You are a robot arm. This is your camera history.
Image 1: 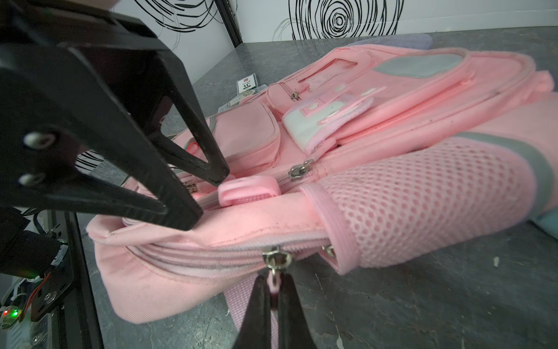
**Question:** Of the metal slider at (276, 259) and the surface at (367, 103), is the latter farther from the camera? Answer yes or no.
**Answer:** yes

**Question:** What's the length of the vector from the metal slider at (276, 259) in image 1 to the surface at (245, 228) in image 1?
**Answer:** The distance of the metal slider at (276, 259) in image 1 from the surface at (245, 228) in image 1 is about 2 cm.

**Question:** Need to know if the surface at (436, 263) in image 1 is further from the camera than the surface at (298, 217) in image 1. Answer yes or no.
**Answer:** yes

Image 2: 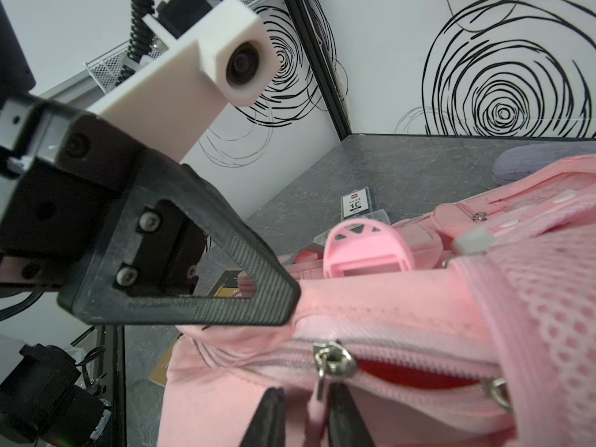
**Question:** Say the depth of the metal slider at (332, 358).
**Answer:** In camera coordinates, the metal slider at (332, 358) has a depth of 9 cm.

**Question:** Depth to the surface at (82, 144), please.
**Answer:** The surface at (82, 144) is at a depth of 10 cm.

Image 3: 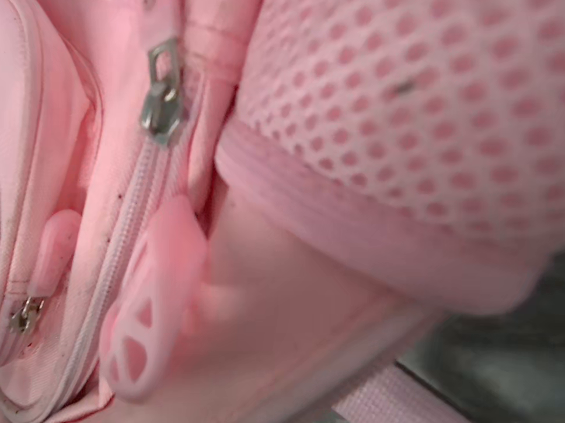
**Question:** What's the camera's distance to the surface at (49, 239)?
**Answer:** The estimated depth of the surface at (49, 239) from the camera is 12 cm.

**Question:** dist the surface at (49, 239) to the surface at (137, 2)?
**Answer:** A straight line from the surface at (49, 239) to the surface at (137, 2) would be 8 cm long.

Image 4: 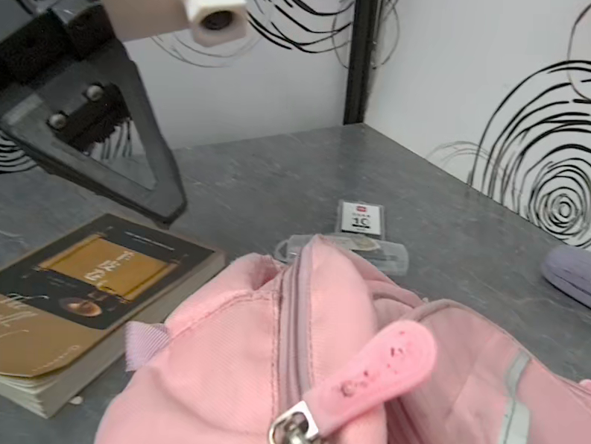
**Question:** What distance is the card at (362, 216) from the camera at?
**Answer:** Relative to the camera, the card at (362, 216) sits at a depth of 61 cm.

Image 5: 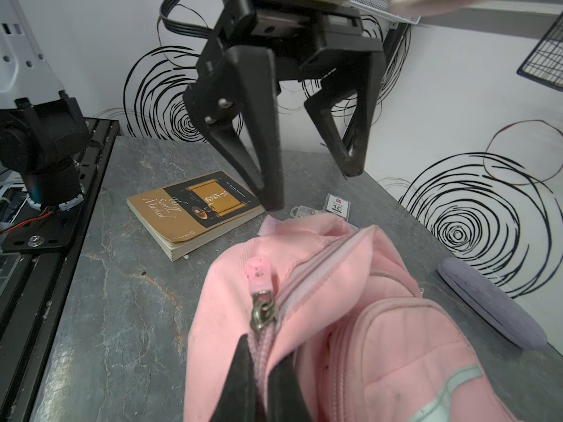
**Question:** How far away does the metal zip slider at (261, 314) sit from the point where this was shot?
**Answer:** In this image, the depth of the metal zip slider at (261, 314) is roughly 9 cm.

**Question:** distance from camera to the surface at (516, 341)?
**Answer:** As far as I can tell, the surface at (516, 341) is 41 cm from the camera.

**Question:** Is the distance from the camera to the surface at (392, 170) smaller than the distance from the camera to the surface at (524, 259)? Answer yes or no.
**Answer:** no

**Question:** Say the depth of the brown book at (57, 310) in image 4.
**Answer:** The brown book at (57, 310) in image 4 lies at roughly 42 cm from the camera.

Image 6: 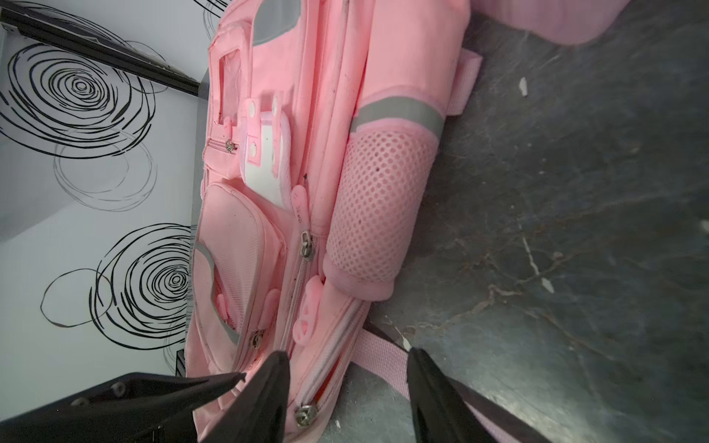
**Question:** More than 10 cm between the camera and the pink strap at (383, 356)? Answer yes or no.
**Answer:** yes

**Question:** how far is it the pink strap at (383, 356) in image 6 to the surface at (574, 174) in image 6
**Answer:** The estimated distance from the surface at (574, 174) in image 6 to the pink strap at (383, 356) in image 6 is 14 cm.

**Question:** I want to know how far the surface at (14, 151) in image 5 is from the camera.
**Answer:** The camera sees the surface at (14, 151) in image 5 at a depth of 24 cm.

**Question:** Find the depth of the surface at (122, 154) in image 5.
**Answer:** The z-distance from the camera to the surface at (122, 154) in image 5 is 48 cm.

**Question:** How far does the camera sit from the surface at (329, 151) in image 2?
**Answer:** The range from the camera to the surface at (329, 151) in image 2 is 81 cm.

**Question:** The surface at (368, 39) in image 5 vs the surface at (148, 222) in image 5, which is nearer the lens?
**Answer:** Comparing the surface at (368, 39) in image 5 with the surface at (148, 222) in image 5, the nearer to the camera is the surface at (368, 39) in image 5.

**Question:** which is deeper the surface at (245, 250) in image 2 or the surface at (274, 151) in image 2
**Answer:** Ranking the surface at (245, 250) in image 2 and the surface at (274, 151) in image 2 by depth, the farther comes out as the surface at (274, 151) in image 2.

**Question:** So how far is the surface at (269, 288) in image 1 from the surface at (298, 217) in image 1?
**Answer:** The direct distance between the surface at (269, 288) in image 1 and the surface at (298, 217) in image 1 works out to 3 cm.

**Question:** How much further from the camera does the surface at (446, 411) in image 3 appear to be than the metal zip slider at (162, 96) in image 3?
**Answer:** Measured from the camera, the surface at (446, 411) in image 3 sits behind the metal zip slider at (162, 96) in image 3 by 4 cm.

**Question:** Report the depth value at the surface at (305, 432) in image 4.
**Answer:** As far as I can tell, the surface at (305, 432) in image 4 is 10 cm from the camera.

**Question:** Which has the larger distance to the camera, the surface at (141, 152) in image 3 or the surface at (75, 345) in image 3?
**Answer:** Measured from the camera, the farther of the surface at (141, 152) in image 3 and the surface at (75, 345) in image 3 is the surface at (75, 345) in image 3.

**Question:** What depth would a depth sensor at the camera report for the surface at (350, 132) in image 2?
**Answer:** In camera coordinates, the surface at (350, 132) in image 2 has a depth of 88 cm.

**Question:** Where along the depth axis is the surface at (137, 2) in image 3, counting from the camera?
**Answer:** The distance between the camera and the surface at (137, 2) in image 3 comes out to 7 cm.

